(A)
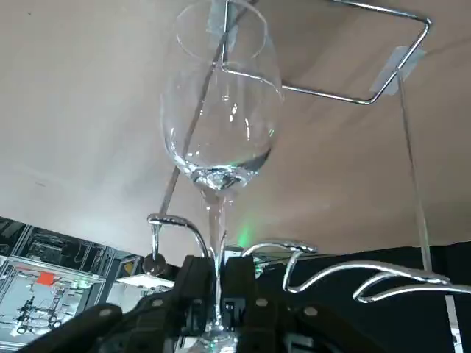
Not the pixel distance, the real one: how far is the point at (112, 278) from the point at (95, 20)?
Looks like 5392 mm.
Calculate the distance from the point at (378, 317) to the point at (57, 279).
Around 5465 mm.
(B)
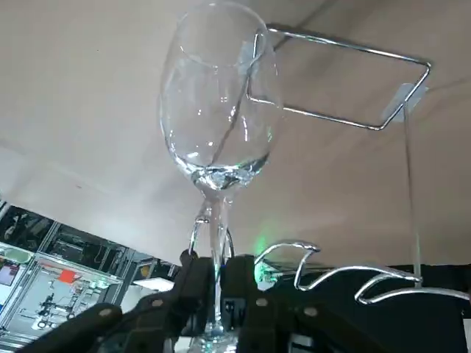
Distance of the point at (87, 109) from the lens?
Its depth is about 546 mm.
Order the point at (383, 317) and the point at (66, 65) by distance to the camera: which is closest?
Looks like the point at (66, 65).
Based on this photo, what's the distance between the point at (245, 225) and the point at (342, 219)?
I'd say 305 mm.
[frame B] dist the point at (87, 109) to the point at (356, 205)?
They're about 586 mm apart.
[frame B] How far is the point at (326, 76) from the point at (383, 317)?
I'd say 1119 mm.
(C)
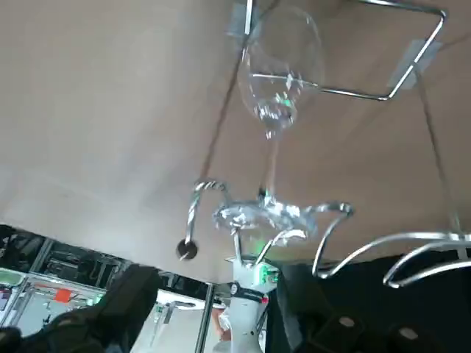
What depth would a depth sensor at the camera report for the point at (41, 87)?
It's roughly 473 mm from the lens.
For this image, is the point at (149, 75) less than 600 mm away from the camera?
Yes.
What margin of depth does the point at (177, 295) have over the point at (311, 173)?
The point at (177, 295) is farther by 2697 mm.
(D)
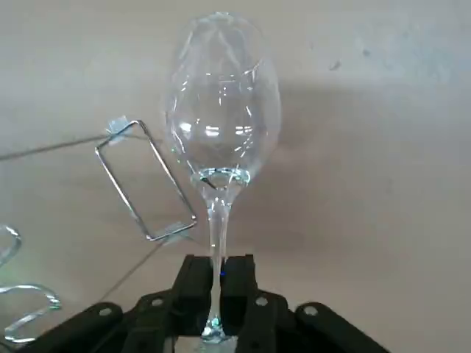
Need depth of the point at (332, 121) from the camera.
Its depth is about 357 mm.
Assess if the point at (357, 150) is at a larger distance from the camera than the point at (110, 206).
No.
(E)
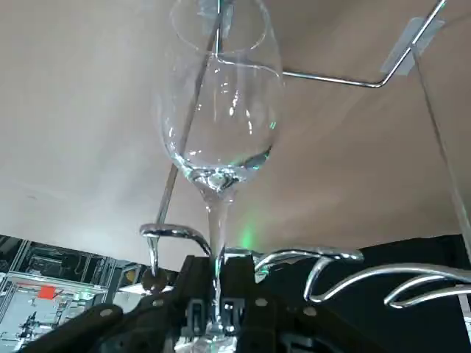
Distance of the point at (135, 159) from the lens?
About 556 mm from the camera.
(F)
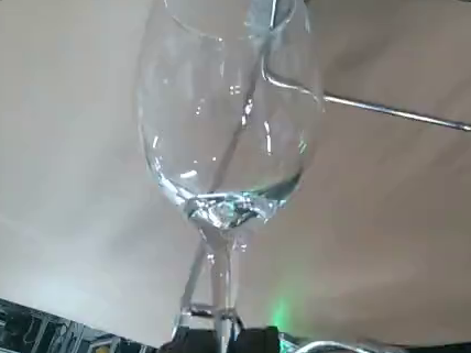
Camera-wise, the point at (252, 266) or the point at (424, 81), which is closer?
Going with the point at (424, 81).
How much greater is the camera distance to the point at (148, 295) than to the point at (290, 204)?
The point at (148, 295) is farther by 513 mm.
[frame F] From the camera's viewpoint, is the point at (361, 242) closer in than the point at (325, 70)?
No.
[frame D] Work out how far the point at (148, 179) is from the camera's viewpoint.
Roughly 487 mm from the viewpoint.
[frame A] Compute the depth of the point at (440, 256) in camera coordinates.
It's 1163 mm away.
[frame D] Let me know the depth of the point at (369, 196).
Close to 371 mm.
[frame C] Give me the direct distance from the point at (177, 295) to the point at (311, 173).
Close to 3129 mm.
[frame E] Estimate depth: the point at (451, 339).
Close to 1019 mm.
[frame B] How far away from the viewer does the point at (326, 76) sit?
Close to 360 mm.
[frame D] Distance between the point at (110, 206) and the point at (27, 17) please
Best guess: 340 mm.
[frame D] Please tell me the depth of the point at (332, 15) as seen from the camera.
Roughly 320 mm.
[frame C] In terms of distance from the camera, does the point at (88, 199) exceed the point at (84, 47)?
Yes.
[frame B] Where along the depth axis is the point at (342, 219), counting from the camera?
688 mm or so.
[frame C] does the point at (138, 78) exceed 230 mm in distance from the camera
Yes.
